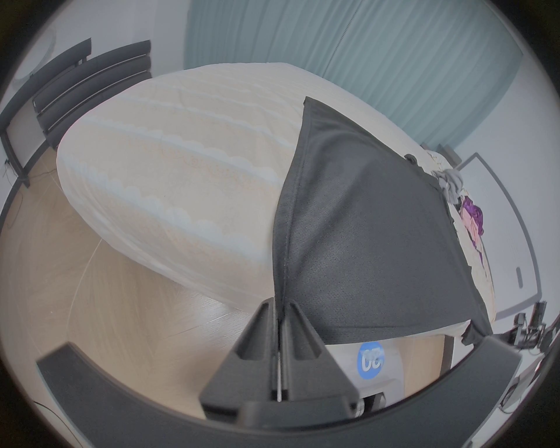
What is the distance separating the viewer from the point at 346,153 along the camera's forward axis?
0.223 metres

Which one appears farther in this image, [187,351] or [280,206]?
[187,351]

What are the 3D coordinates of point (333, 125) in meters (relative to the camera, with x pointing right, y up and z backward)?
(0.106, 0.193, -0.255)

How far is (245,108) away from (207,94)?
8.8 cm

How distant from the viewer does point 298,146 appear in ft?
0.631

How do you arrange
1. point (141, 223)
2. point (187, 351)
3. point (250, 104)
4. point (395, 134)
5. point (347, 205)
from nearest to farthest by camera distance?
point (141, 223) < point (347, 205) < point (250, 104) < point (187, 351) < point (395, 134)

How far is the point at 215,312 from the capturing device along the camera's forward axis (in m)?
0.421

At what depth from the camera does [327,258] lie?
0.135 m

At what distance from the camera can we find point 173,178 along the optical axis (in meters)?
0.120

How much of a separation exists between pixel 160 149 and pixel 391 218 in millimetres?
312

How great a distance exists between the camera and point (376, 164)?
247 mm

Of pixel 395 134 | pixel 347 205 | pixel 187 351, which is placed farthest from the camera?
pixel 395 134

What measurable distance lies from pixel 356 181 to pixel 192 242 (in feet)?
0.699

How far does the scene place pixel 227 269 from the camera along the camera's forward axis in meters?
0.127

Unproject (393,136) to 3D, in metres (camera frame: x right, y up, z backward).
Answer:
(0.516, 0.400, -0.525)

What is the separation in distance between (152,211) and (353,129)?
0.393 m

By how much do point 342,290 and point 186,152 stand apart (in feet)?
0.683

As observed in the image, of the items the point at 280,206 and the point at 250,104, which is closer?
the point at 280,206

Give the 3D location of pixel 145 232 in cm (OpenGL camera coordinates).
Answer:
(-13.5, -0.9, -12.1)

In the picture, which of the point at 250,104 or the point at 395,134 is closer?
the point at 250,104

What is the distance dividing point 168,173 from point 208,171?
1.59 inches

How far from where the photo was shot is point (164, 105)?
0.162m

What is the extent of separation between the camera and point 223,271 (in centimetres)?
13.0
